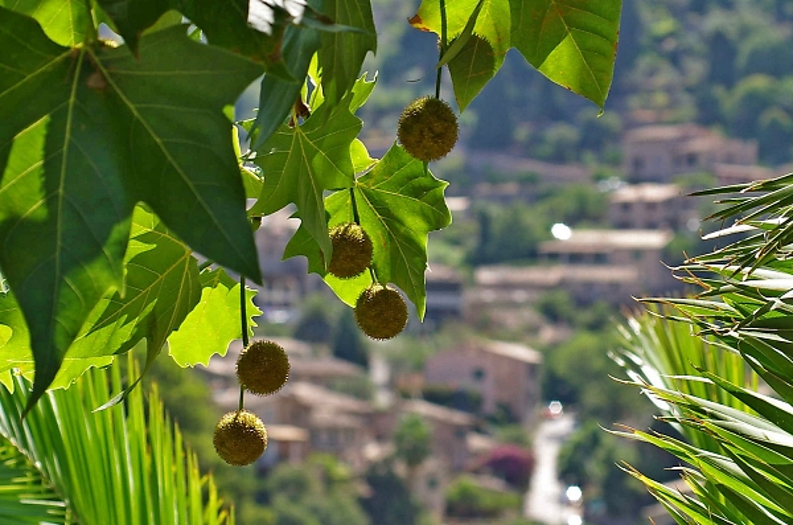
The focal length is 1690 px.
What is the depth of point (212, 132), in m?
0.616
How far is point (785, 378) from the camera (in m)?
0.903
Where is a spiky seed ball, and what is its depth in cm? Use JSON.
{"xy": [427, 128], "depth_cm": 78.7}
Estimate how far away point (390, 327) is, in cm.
83.9
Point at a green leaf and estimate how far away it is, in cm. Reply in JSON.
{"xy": [184, 140], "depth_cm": 62.0}
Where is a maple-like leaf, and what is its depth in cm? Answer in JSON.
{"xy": [387, 225], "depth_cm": 87.2}
